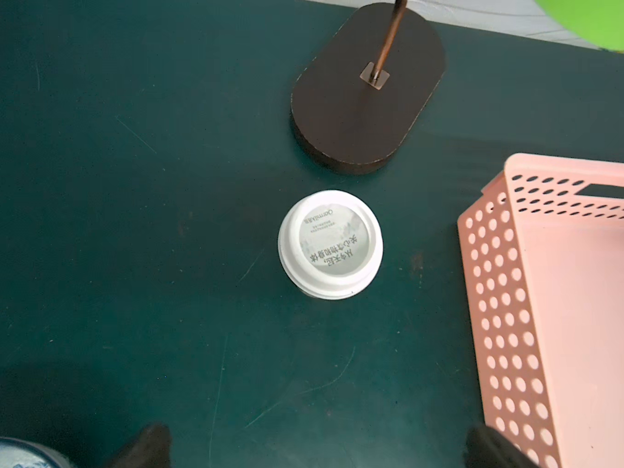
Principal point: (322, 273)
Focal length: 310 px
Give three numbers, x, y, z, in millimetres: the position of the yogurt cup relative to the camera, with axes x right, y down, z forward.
(7, -21, 210)
